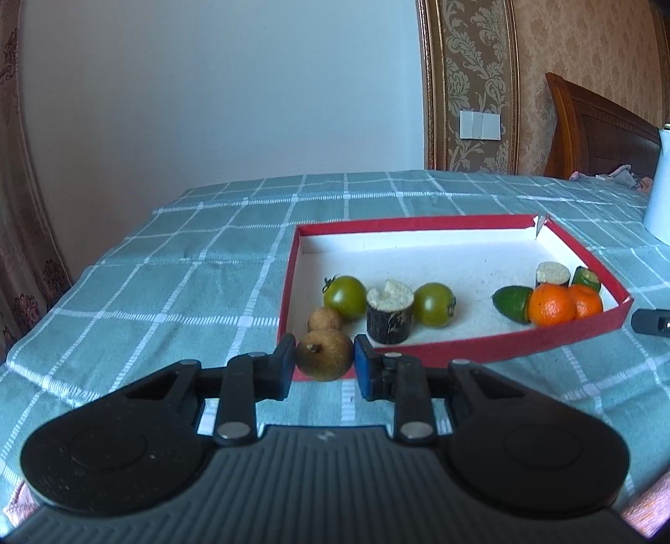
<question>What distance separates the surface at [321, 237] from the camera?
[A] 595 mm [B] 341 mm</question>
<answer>B</answer>
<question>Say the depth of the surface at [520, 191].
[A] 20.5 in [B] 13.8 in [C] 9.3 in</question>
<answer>A</answer>
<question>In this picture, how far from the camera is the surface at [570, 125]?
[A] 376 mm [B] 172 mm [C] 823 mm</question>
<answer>C</answer>
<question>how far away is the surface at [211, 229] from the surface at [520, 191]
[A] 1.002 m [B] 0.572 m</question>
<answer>B</answer>
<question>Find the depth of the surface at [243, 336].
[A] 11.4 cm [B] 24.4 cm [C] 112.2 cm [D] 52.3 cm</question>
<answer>B</answer>
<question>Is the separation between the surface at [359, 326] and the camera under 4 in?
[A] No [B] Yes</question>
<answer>A</answer>
